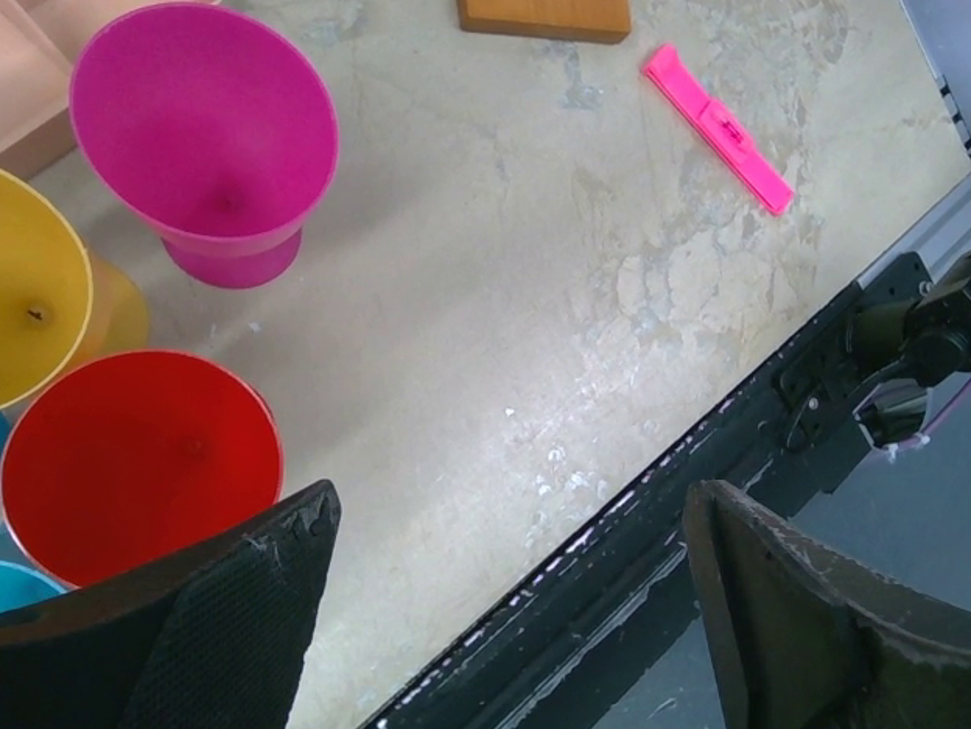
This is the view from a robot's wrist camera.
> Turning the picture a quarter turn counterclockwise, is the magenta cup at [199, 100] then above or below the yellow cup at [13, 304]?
above
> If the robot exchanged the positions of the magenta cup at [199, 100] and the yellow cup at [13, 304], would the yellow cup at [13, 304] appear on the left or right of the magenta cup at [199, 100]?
right
